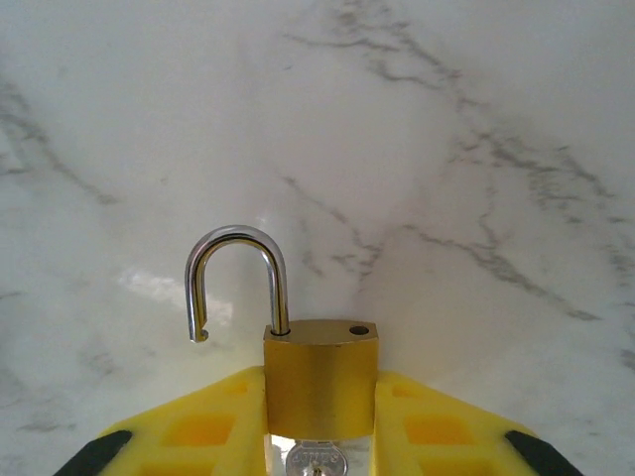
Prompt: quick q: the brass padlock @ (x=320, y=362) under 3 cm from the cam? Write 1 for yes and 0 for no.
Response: 0

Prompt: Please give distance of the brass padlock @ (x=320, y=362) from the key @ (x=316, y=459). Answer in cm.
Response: about 2.9 cm

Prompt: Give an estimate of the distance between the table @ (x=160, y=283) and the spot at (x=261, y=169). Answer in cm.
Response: about 3.8 cm

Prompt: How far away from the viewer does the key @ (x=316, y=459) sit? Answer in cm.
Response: about 9.3 cm

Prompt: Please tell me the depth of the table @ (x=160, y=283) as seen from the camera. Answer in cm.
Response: about 9.4 cm

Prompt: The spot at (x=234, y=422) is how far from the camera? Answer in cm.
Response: about 6.8 cm

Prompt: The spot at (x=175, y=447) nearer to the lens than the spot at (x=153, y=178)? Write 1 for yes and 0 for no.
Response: 1

